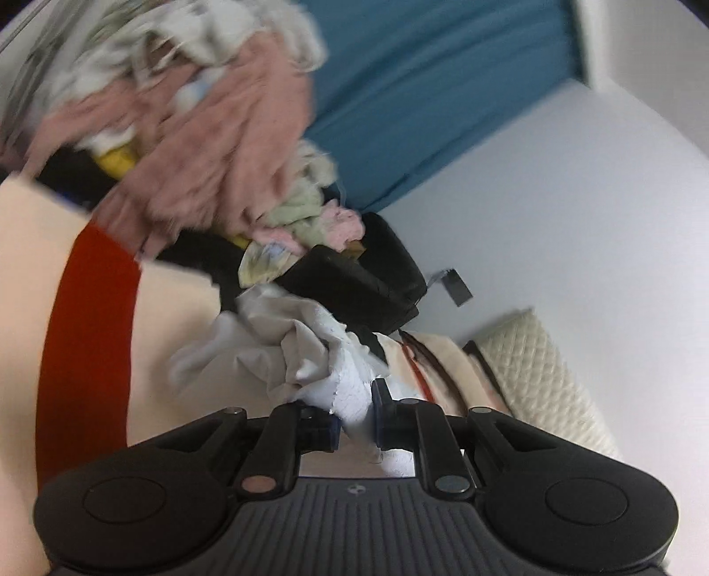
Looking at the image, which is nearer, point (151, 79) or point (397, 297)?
point (151, 79)

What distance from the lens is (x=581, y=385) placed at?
3.518 ft

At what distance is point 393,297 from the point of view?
1.232 m

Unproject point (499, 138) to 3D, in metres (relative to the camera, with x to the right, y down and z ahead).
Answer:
(0.838, -0.984, 1.575)

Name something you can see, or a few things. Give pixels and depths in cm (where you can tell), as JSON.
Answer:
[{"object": "striped cream-and-red cloth", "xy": [89, 310], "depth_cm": 23.4}, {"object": "pale grey-white garment", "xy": [283, 346]}]

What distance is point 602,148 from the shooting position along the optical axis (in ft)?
3.983

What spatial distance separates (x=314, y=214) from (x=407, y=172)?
0.915 meters

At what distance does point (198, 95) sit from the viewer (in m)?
0.610

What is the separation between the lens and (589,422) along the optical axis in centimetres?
97.6

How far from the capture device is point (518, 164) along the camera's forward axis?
1.475 metres

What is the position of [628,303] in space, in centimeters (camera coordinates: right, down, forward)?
(116.5, -2.9, 104.2)

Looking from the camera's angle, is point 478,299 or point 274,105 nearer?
point 274,105

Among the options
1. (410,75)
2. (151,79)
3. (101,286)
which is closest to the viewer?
(101,286)

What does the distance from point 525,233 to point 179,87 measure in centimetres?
147.3

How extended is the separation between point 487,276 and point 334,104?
1.038 meters

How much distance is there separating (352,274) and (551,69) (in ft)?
5.839

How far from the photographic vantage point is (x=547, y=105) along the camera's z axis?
1435mm
